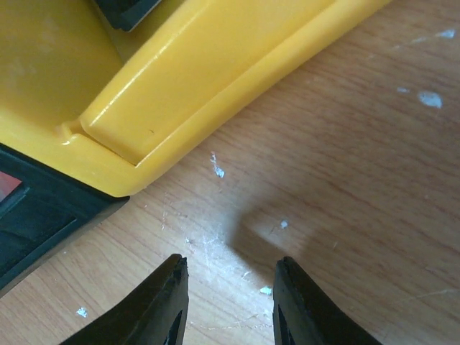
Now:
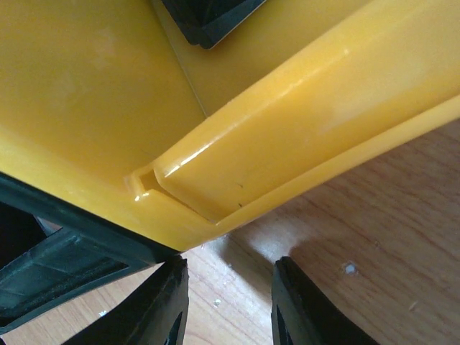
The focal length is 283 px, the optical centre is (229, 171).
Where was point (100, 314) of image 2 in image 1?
[80, 313]
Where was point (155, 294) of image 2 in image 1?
on the gripper
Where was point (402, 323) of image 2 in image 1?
[329, 263]
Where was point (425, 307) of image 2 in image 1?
[344, 245]
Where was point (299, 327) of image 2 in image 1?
on the gripper
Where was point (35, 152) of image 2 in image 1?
out of view
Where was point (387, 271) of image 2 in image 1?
[311, 220]
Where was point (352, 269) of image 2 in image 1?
[285, 224]
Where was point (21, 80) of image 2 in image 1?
out of view
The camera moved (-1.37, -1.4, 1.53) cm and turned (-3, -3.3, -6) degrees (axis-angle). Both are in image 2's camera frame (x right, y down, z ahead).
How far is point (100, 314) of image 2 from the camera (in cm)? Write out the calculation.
Same point in image 1: (80, 313)
Lens distortion: small
Corrected for the turn = (80, 313) rotated by (3, 3.3, 6) degrees = (91, 277)
Parallax in y = 277 − 314 = -37 px
Pixels from centre = 277 − 171 = 106 px
Depth = (focal length × move down − pixels from centre × move ahead) ÷ parallax = (283 × (-1.4) − 106 × 1.53) ÷ (-37) = (-396.2 − 162.18) ÷ (-37) = -558.38 ÷ (-37) = 15.1 cm
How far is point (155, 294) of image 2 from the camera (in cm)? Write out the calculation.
Same point in image 1: it moves with the camera, so can't triangulate
Depth ≈ 6.4 cm
